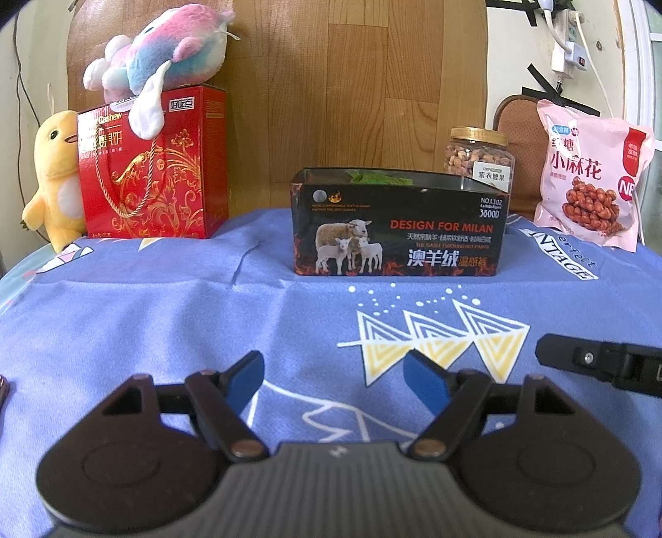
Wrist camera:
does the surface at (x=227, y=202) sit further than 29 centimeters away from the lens Yes
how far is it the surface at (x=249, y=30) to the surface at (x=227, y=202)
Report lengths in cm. 27.6 centimeters
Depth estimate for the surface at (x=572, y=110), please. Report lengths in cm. 38.6 centimeters
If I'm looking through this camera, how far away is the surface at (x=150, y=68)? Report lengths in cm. 23.3 centimeters
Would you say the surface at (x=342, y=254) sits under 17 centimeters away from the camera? No
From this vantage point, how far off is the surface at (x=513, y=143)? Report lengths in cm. 42.3 centimeters
